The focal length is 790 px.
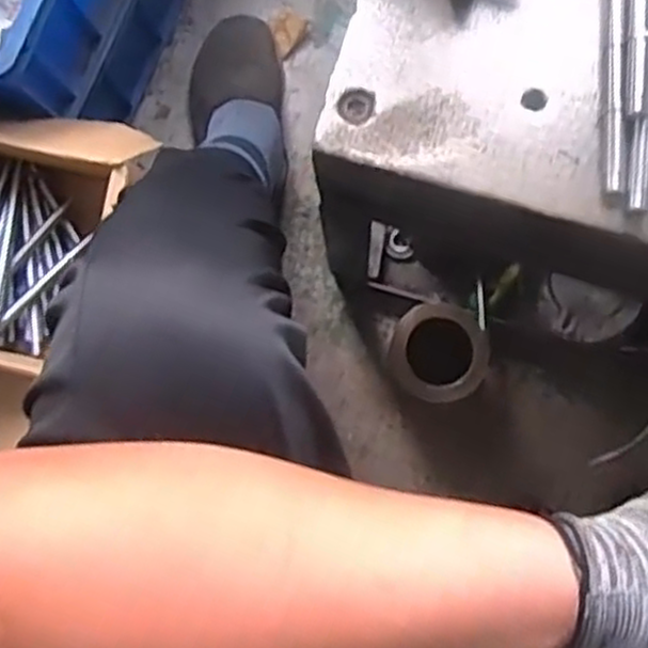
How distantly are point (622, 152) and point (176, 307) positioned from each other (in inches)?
9.85

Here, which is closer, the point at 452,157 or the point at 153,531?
the point at 153,531

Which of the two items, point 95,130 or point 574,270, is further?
point 574,270

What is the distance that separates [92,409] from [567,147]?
282 mm

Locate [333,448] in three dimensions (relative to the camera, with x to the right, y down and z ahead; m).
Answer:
(0.006, 0.063, 0.445)

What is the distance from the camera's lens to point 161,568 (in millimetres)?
315

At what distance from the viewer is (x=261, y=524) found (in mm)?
331

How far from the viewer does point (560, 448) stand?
33.61 inches

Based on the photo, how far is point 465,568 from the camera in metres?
0.357

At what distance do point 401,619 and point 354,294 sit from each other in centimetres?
54.1

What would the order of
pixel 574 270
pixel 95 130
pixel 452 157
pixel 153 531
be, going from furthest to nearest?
1. pixel 574 270
2. pixel 95 130
3. pixel 452 157
4. pixel 153 531

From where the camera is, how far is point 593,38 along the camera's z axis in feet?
1.426

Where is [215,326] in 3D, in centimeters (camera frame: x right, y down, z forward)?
(-5.1, -0.2, 37.8)

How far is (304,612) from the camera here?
1.102ft

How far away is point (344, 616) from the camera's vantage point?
343 mm

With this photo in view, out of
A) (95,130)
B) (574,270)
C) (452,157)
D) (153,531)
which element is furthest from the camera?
(574,270)

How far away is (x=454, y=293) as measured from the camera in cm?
85.8

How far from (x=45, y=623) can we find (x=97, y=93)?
0.602 meters

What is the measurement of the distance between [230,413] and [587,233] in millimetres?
541

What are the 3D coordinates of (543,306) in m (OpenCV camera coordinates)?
(0.233, -0.023, 0.835)

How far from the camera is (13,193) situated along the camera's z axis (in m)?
0.735

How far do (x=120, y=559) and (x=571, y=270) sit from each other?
2.025 ft

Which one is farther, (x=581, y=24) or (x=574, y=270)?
(x=574, y=270)
